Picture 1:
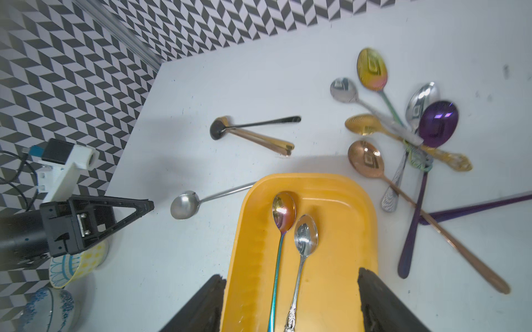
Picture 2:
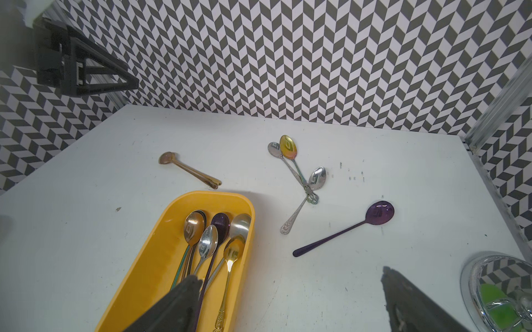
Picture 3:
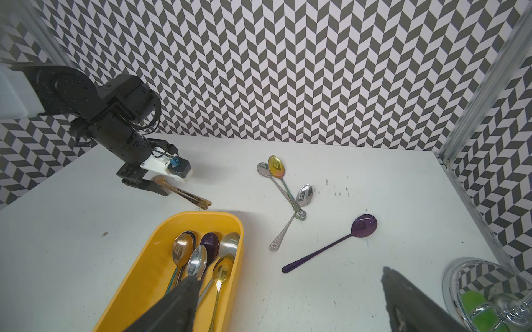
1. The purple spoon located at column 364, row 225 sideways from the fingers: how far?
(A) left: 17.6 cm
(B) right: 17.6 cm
(B) right: 17.6 cm
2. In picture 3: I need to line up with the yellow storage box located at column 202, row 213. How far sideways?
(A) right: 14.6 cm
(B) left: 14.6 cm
(B) left: 14.6 cm
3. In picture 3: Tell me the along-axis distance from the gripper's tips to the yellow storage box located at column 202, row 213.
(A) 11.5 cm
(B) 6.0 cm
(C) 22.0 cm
(C) 22.0 cm
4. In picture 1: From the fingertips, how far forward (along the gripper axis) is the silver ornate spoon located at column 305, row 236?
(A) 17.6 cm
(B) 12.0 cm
(B) 12.0 cm
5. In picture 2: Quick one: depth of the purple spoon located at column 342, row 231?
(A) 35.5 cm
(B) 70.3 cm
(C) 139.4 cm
(A) 35.5 cm
